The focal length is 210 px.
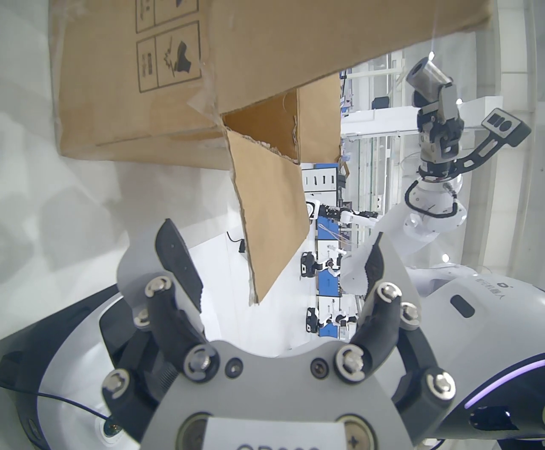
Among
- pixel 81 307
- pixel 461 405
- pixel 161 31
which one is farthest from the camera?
pixel 81 307

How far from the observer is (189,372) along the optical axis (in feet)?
0.175

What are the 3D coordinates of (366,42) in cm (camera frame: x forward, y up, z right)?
(6.7, 6.4, 3.1)

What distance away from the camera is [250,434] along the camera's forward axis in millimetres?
43

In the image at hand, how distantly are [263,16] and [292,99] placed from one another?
0.327m

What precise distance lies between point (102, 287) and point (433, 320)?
1.804 ft

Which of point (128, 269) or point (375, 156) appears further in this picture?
point (375, 156)

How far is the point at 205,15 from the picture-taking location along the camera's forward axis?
0.107 metres

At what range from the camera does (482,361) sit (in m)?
0.286

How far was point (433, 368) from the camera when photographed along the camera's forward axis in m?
0.063

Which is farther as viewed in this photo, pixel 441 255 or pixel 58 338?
pixel 441 255

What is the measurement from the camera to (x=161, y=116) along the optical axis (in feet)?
0.419

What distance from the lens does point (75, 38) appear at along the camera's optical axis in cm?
13.2

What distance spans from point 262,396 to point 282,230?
6.68 inches

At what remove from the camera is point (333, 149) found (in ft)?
1.514

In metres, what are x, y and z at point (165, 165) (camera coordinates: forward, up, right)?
(0.283, 0.084, -0.159)

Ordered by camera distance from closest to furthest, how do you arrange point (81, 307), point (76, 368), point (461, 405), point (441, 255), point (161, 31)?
point (161, 31) < point (461, 405) < point (76, 368) < point (81, 307) < point (441, 255)

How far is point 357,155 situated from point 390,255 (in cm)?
707.0

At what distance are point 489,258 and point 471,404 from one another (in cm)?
580.7

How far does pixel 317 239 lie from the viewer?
5933 mm

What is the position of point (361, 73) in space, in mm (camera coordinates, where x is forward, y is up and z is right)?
(4944, 3804, 2086)

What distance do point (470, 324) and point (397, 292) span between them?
0.410 metres

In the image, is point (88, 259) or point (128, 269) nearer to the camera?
point (128, 269)
